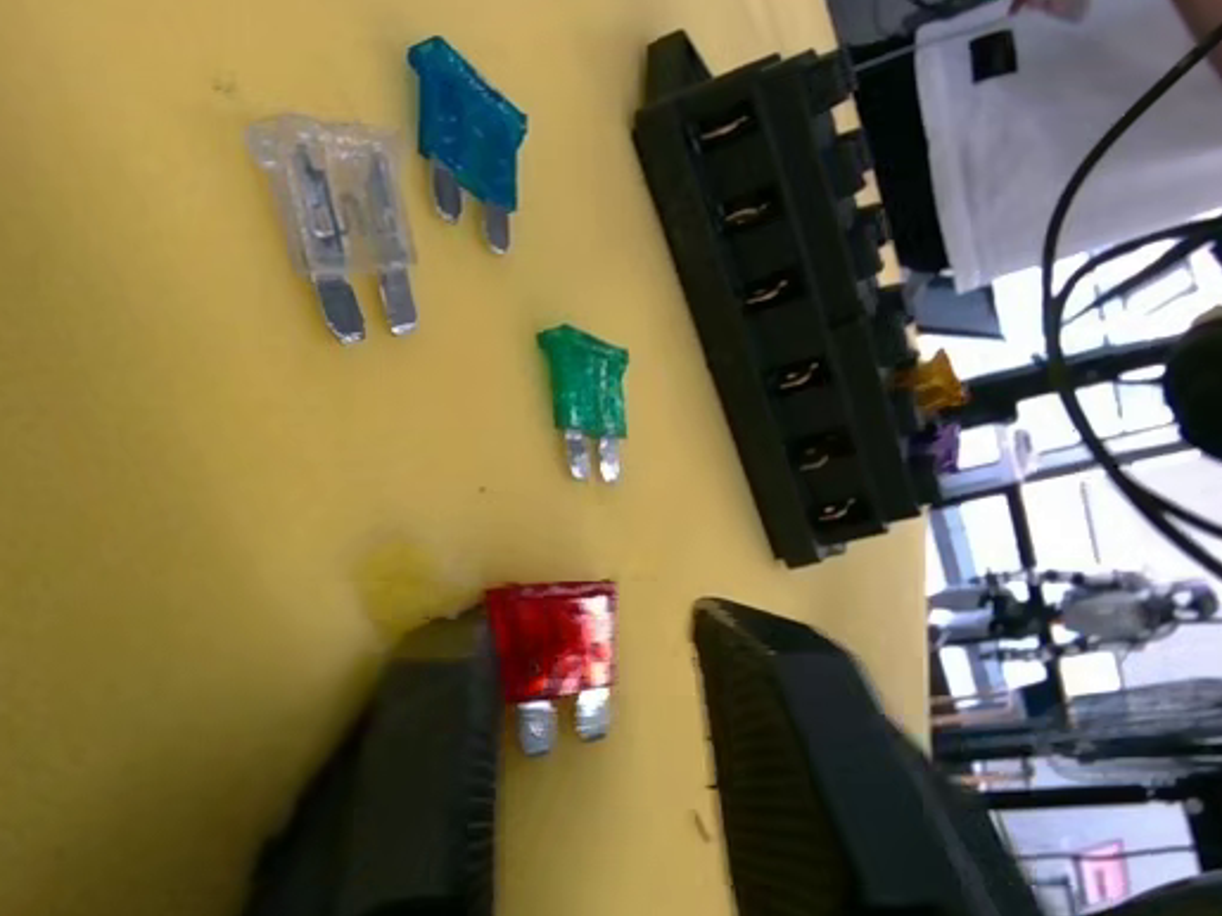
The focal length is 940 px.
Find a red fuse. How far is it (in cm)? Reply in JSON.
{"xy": [551, 641], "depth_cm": 10.4}
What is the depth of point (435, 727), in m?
0.072
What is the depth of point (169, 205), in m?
0.077
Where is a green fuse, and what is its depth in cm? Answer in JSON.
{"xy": [582, 385], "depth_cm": 12.6}
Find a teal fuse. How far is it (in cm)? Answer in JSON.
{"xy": [463, 129], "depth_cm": 11.2}
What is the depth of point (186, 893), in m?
0.066
